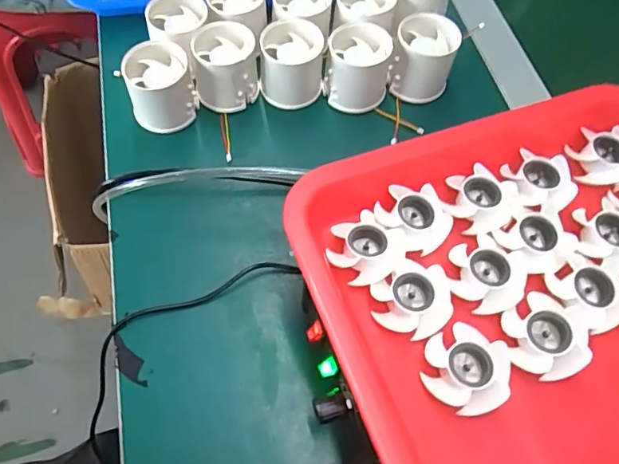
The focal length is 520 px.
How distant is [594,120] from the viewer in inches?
13.80

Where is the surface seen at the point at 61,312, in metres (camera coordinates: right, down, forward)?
(-0.414, 0.134, 0.846)

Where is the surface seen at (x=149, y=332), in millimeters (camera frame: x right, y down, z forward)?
(-110, 70, 352)

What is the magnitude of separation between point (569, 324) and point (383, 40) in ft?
0.877

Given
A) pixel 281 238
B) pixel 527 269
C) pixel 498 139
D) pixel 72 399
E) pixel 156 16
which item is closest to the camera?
pixel 527 269

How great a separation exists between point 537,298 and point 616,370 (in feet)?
0.190

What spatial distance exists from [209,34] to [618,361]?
374mm

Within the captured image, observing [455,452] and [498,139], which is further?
[498,139]

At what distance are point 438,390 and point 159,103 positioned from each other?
0.961 ft

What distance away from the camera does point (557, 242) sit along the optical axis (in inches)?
12.24

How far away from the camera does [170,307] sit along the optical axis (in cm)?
36.1

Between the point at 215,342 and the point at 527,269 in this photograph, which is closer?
the point at 527,269

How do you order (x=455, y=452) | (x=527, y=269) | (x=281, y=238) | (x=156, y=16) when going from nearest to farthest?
(x=455, y=452) → (x=527, y=269) → (x=281, y=238) → (x=156, y=16)

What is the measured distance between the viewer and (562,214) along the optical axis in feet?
1.079

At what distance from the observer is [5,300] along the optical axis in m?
1.128

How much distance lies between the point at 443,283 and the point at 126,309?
214 millimetres

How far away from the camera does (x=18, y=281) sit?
45.25 inches

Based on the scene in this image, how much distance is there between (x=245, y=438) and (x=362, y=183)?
17.5 cm

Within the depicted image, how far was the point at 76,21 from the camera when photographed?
944mm

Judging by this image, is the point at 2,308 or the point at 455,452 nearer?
the point at 455,452

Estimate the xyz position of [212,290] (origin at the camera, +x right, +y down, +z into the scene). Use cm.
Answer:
(-6.9, 4.2, 36.7)

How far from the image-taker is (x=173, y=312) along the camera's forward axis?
0.360 metres

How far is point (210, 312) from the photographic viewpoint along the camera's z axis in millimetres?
362
